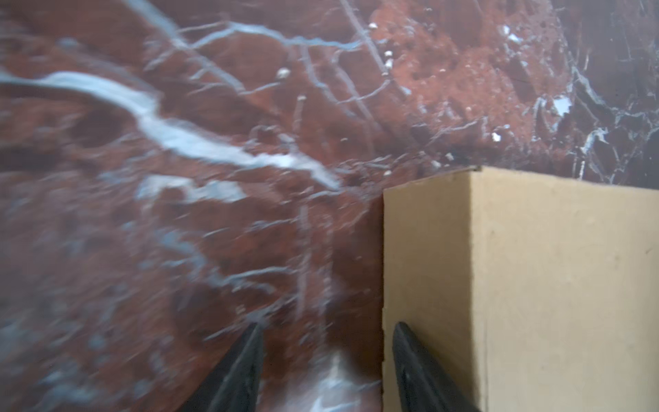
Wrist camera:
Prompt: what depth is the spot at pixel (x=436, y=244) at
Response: 8.3 centimetres

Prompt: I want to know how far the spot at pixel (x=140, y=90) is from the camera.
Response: 9.0 centimetres

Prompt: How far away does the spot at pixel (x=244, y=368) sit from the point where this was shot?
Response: 7.6 centimetres

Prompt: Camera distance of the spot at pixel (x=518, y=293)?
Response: 7.5 centimetres

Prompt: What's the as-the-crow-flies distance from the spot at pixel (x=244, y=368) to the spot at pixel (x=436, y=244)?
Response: 7.6 centimetres

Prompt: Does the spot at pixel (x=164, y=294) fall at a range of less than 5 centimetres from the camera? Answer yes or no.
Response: no

